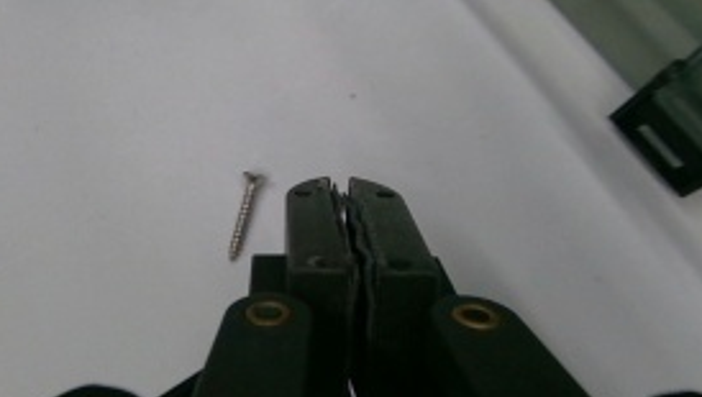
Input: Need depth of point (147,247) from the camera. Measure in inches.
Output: That's 5.9 inches.
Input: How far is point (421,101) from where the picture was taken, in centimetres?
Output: It's roughly 16.1 centimetres from the lens.
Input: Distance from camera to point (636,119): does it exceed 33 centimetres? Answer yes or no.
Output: No
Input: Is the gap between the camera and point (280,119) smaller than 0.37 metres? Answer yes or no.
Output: Yes
